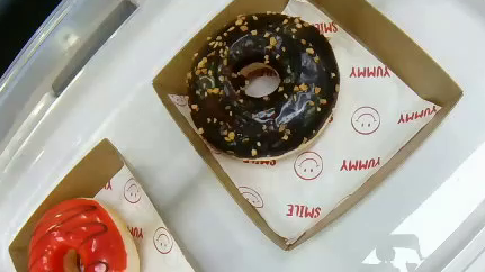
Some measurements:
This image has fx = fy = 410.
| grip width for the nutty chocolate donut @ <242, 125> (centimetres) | 9.0 |
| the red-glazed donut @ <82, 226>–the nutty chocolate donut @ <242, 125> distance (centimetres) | 12.4 |
